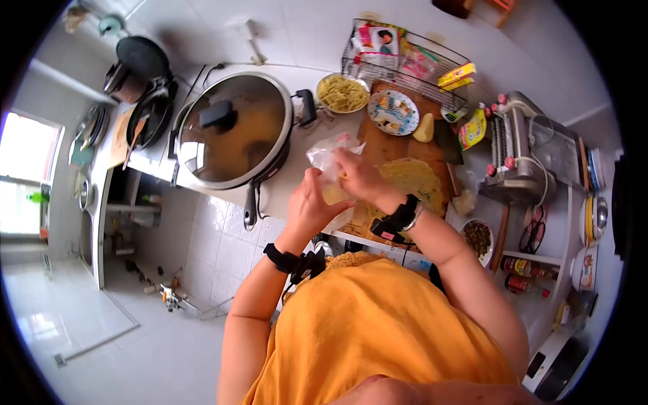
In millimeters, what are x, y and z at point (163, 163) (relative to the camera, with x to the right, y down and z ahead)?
(-724, -217, 798)

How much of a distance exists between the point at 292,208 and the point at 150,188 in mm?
1665

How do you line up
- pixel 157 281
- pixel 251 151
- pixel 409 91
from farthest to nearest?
1. pixel 157 281
2. pixel 409 91
3. pixel 251 151

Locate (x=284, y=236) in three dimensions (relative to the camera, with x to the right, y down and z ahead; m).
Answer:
(-0.049, 0.050, 0.359)

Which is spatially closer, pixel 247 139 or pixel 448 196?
pixel 247 139

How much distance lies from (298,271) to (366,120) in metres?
0.523

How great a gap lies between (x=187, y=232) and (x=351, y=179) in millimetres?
1593

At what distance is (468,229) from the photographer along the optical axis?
582 mm

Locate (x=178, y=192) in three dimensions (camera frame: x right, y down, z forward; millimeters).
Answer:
(-1098, -132, 1448)

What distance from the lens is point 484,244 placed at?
55.7 cm

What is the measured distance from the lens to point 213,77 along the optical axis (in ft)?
2.387

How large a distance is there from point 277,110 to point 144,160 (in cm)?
85.9

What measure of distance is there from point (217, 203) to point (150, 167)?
71.8cm

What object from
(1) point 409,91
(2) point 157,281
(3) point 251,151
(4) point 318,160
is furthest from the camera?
(2) point 157,281

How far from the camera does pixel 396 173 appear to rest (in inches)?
23.93

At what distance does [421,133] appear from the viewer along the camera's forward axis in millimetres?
573

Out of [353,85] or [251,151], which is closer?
[251,151]

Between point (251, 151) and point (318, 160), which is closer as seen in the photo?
point (318, 160)

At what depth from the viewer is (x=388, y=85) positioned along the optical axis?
615mm

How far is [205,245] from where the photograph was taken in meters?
1.452

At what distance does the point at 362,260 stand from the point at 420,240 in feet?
0.442

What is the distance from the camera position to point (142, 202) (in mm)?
1366

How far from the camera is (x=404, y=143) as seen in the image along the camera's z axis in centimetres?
62.6
